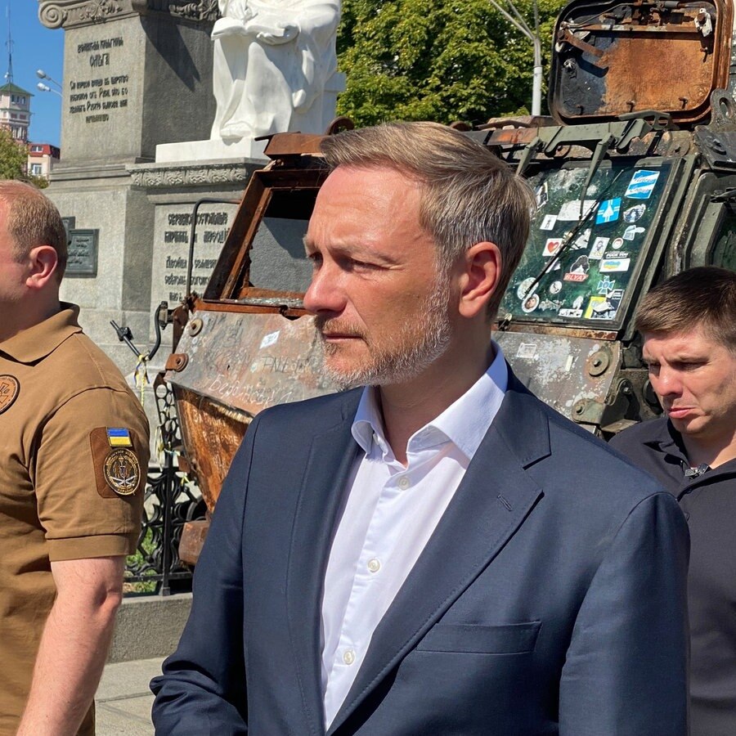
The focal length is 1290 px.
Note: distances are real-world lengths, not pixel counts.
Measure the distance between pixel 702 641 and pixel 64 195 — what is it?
453 inches

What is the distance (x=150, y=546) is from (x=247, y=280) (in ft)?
6.70

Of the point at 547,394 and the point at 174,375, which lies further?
the point at 174,375

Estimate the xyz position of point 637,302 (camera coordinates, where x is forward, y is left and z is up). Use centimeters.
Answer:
(485, -102, 25)

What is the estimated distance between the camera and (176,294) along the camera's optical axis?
11.8 m

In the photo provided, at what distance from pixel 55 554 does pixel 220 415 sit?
119 inches

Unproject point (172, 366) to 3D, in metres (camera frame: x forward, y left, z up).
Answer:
(5.90, 0.90, 0.01)

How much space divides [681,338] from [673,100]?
3.46 metres

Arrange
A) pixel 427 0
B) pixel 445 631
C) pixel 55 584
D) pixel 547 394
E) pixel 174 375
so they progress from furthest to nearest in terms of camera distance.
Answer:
pixel 427 0, pixel 174 375, pixel 547 394, pixel 55 584, pixel 445 631

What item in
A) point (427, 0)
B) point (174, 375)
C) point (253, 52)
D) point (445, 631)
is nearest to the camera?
point (445, 631)

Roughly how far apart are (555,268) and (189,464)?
197cm

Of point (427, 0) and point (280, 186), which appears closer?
point (280, 186)

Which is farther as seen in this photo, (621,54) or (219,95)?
(219,95)

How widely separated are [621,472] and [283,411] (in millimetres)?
592

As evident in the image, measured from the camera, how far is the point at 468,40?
29625 mm

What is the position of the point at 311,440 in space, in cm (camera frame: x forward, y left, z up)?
(197, 9, -11)

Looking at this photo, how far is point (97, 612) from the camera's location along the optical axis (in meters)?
2.51

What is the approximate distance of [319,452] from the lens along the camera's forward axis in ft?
6.36

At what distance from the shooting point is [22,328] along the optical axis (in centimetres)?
285

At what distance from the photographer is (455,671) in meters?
1.62

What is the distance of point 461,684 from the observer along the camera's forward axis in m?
1.62

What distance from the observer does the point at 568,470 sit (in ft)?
5.67

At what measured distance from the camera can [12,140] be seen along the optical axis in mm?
52625
